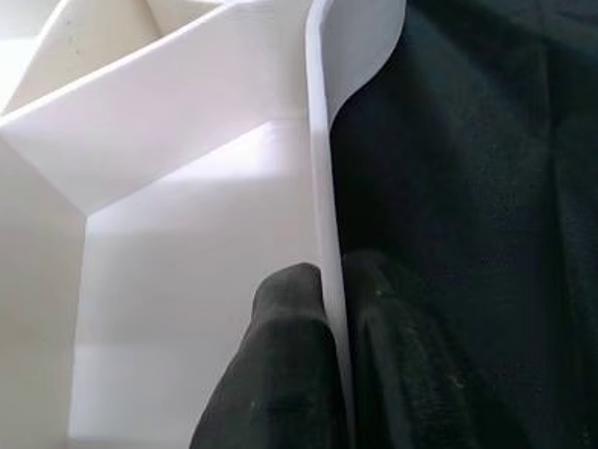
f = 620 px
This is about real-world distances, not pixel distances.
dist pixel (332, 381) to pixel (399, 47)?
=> 9.0 cm
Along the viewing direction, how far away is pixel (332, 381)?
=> 6.4 cm
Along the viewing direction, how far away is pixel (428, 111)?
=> 12.6 cm
